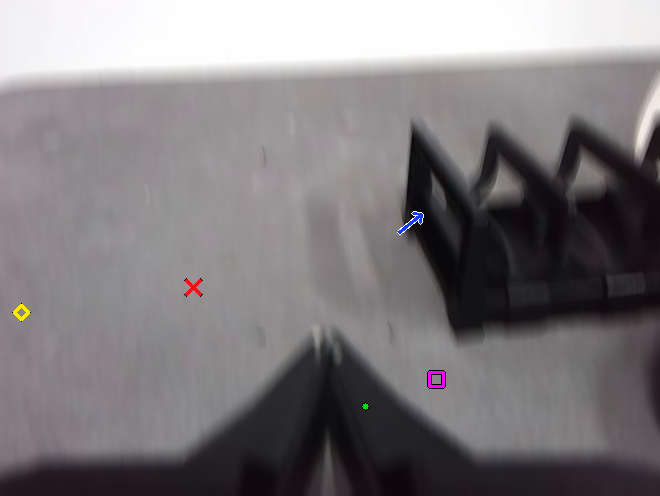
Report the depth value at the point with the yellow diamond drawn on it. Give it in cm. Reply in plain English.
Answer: The picture puts the point with the yellow diamond drawn on it at a depth of 32.6 cm.
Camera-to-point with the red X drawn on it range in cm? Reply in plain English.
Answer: Looking through the camera, the point with the red X drawn on it is about 34.5 cm away.
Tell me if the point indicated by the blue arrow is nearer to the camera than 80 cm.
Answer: Yes
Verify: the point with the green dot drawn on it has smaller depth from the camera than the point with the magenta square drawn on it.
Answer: Yes
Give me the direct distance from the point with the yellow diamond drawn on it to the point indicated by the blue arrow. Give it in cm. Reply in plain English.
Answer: Measured in 3D, the distance from the point with the yellow diamond drawn on it to the point indicated by the blue arrow is 25.5 cm.
